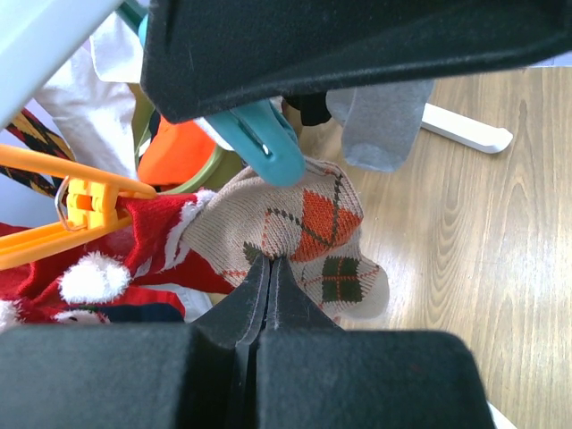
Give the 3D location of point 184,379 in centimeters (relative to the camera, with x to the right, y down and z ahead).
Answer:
(-1.1, 1.7, 3.6)

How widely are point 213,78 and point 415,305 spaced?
1.384 feet

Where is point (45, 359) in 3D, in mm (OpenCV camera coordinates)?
(-22, 13, 32)

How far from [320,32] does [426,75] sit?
2.0 cm

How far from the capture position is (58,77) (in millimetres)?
324

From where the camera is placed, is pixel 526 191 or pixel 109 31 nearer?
pixel 109 31

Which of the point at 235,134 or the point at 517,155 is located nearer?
the point at 235,134

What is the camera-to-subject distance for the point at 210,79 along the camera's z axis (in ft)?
0.238

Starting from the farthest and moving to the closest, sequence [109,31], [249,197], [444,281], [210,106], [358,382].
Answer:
[444,281]
[109,31]
[249,197]
[210,106]
[358,382]

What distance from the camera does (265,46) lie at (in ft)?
0.216

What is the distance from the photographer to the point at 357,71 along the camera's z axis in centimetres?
6.3

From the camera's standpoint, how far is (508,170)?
0.457m

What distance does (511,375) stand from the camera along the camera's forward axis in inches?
14.68

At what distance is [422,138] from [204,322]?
0.508 m

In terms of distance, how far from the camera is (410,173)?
501mm

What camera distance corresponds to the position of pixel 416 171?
1.637ft

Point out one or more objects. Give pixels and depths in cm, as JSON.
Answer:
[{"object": "teal clip", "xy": [264, 138], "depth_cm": 9.4}]
